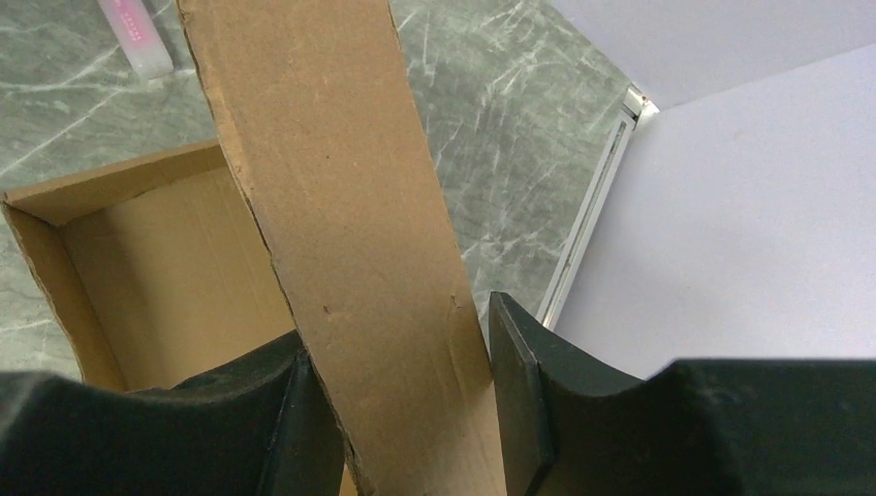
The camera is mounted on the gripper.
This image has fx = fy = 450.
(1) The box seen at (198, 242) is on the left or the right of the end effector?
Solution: left
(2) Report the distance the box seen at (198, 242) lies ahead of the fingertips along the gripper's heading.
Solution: 12.1 cm
